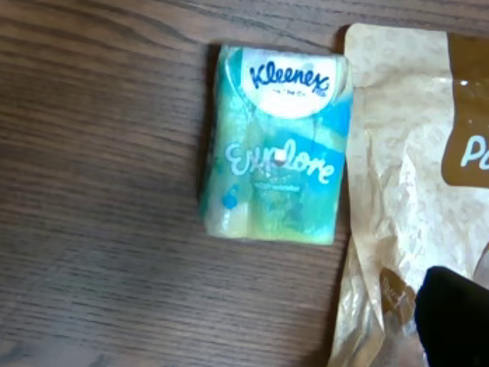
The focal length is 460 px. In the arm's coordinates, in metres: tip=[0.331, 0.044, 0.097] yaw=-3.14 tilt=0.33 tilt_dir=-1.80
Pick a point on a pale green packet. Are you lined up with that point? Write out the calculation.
Pale green packet: at (282, 90)
Spot straight below the gripper: (176, 170)
Error right in the image ~ 0.038 m
Error up in the image ~ 0.037 m
Image right, in the arm's axes = (cos(yaw), sin(yaw)) = (cos(-3.14), sin(-3.14)) = (-1.000, -0.002)
Image up, in the arm's axes = (-sin(yaw), cos(yaw)) = (0.002, -1.000)
Move = error right * image right + error up * image up = 0.038 * (-1.000, -0.002) + 0.037 * (0.002, -1.000) = (-0.038, -0.037) m
Goal = tip + move = (0.331, 0.044) + (-0.038, -0.037) = (0.293, 0.007) m
Distance to move = sqrt((-0.038)**2 + (-0.037)**2) = 0.053 m
Lined up (within 0.02 m)? 0.053 >= 0.02, so no
